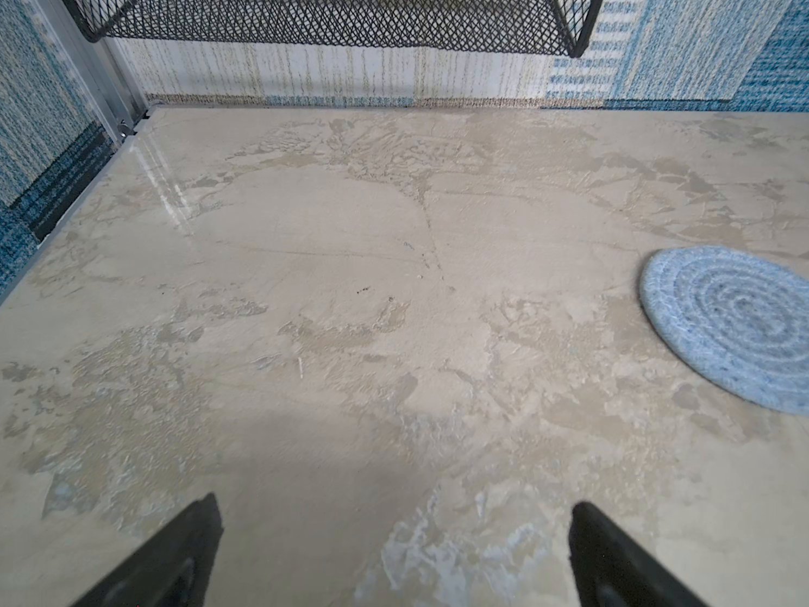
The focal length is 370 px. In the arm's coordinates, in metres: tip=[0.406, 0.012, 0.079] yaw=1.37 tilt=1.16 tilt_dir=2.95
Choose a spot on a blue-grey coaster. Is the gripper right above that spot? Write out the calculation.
Blue-grey coaster: at (740, 317)
Going straight down, the gripper lands at: (390, 563)
Offset right in the image ≈ 0.195 m
Offset up in the image ≈ 0.105 m
Image right, in the arm's axes = (cos(yaw), sin(yaw)) = (cos(1.37), sin(1.37)) = (0.199, 0.980)
Image up, in the arm's axes = (-sin(yaw), cos(yaw)) = (-0.980, 0.199)
Move = offset right × image right + offset up × image up = 0.195 × (0.199, 0.980) + 0.105 × (-0.980, 0.199) = (-0.064, 0.212) m
New position = tip + move = (0.406, 0.012) + (-0.064, 0.212) = (0.342, 0.224) m
Distance to move = √((-0.064)² + 0.212²) = 0.221 m
Lined up (within 0.02 m)? 0.221 ≥ 0.02, so no
